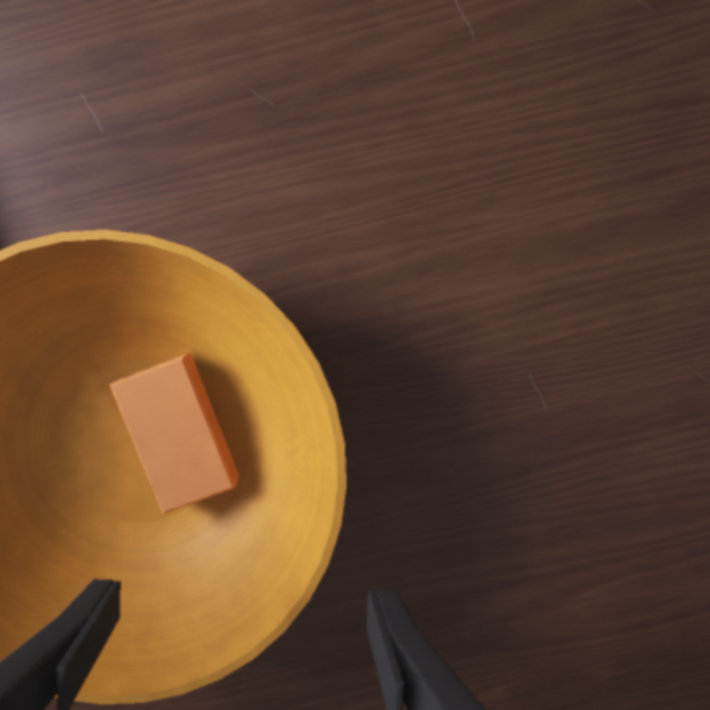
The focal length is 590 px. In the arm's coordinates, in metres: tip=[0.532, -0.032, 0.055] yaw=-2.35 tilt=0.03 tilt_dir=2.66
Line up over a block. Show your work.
Block: pixel (176, 432)
Where the gripper would land: (256, 506)
Gap right in the picture ≈ -0.032 m
Gap up in the picture ≈ 0.033 m
Picture right, in the arm's axes = (cos(yaw), sin(yaw)) = (cos(-2.35), sin(-2.35)) = (-0.703, -0.711)
Picture up, in the arm's axes = (-sin(yaw), cos(yaw)) = (0.711, -0.703)
Move = gap right × picture right + gap up × picture up = -0.032 × (-0.703, -0.711) + 0.033 × (0.711, -0.703) = (0.046, 0.000) m
Goal = tip + move = (0.532, -0.032) + (0.046, 0.000) = (0.578, -0.032) m
Length of the move = √(0.046² + 0.000²) = 0.046 m
Lined up already (within 0.02 m)? 0.046 ≥ 0.02, so no
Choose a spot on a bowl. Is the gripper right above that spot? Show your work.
Bowl: pixel (62, 479)
Where the gripper would land: (256, 506)
Gap right in the picture ≈ -0.086 m
Gap up in the picture ≈ 0.005 m
Picture right, in the arm's axes = (cos(yaw), sin(yaw)) = (cos(-2.35), sin(-2.35)) = (-0.703, -0.711)
Picture up, in the arm's axes = (-sin(yaw), cos(yaw)) = (0.711, -0.703)
Move = gap right × picture right + gap up × picture up = -0.086 × (-0.703, -0.711) + 0.005 × (0.711, -0.703) = (0.064, 0.058) m
Goal = tip + move = (0.532, -0.032) + (0.064, 0.058) = (0.596, 0.026) m
Length of the move = √(0.064² + 0.058²) = 0.086 m
Lined up (within 0.02 m)? 0.086 ≥ 0.02, so no
